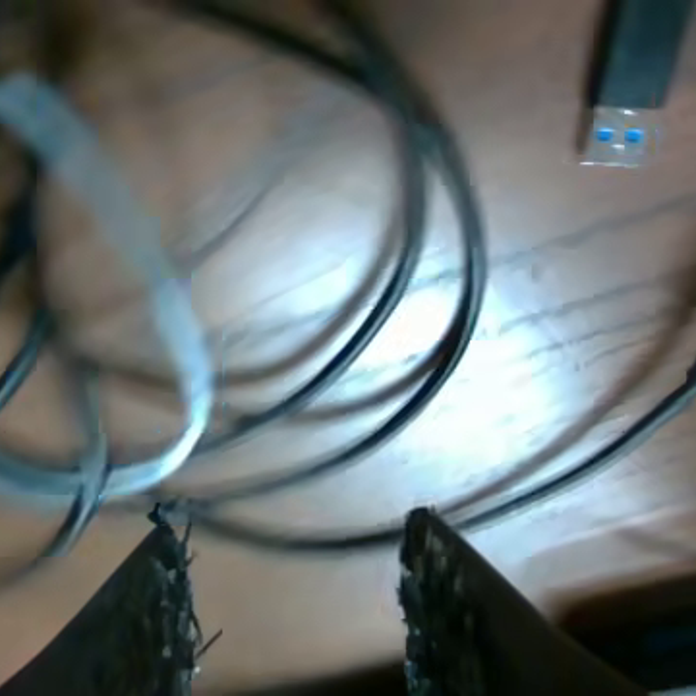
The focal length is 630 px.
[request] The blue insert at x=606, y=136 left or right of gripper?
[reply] Right
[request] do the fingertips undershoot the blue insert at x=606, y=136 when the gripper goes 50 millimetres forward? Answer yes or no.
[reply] Yes
